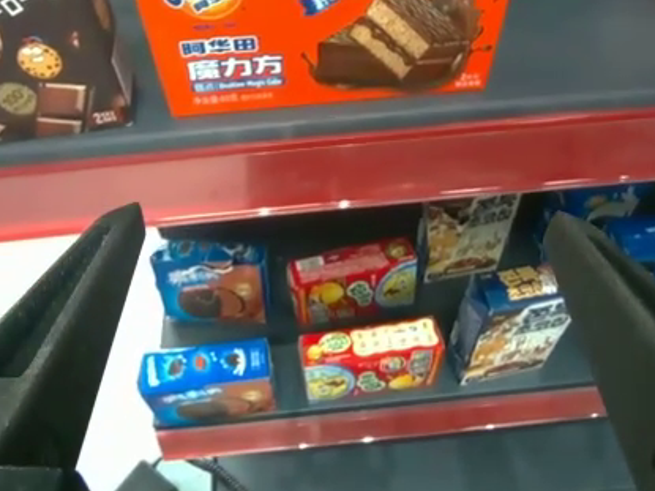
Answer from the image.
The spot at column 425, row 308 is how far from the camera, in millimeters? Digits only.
673
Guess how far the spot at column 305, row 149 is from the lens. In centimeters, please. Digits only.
27.0
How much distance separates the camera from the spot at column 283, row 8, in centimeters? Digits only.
23.7
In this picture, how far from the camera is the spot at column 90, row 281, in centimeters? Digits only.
9.6
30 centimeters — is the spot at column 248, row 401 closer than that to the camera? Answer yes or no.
No
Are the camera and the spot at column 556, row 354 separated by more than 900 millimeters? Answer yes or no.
No
